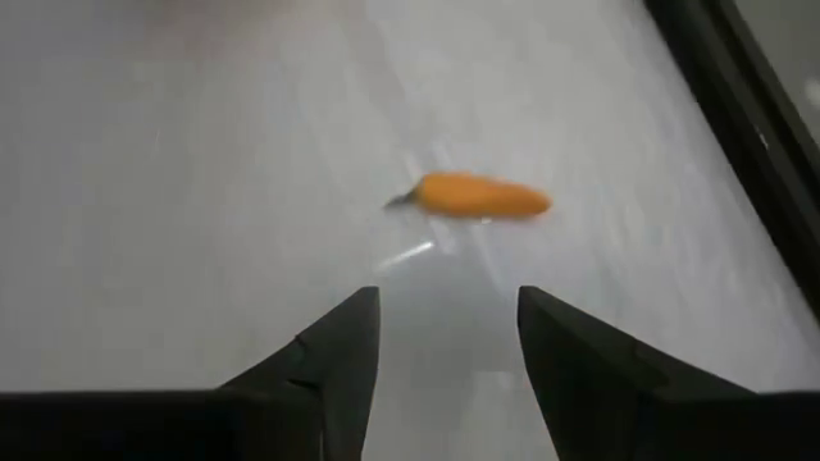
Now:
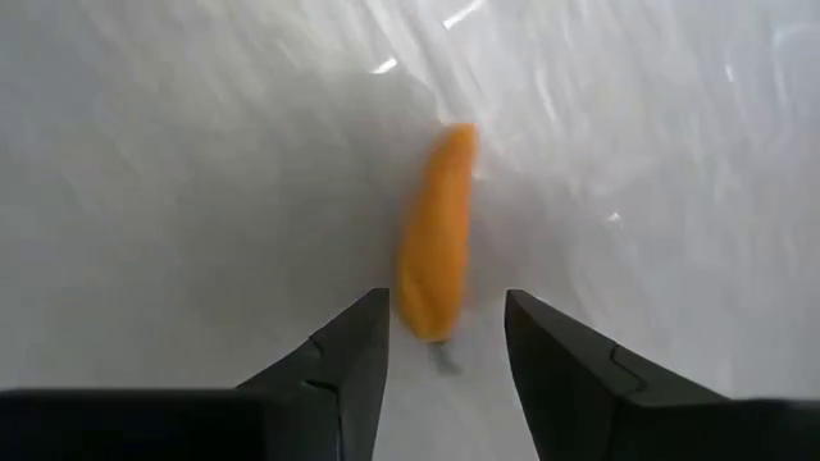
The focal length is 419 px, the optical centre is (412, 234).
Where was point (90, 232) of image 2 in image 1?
out of view
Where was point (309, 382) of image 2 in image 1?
on the gripper
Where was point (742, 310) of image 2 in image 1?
out of view
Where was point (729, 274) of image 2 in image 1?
out of view
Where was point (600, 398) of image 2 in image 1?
on the gripper
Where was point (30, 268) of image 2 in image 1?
out of view
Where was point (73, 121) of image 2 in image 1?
out of view
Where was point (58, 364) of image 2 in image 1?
out of view
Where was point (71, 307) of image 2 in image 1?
out of view
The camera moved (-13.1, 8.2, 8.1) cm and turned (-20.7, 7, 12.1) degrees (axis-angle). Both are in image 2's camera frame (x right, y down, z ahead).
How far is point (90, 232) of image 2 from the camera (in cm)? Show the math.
Match in image 1: out of view, so can't triangulate
Depth by eye ≈ 10.5 cm
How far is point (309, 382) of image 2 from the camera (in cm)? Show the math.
Match in image 1: it moves with the camera, so can't triangulate
Depth by eye ≈ 6.0 cm
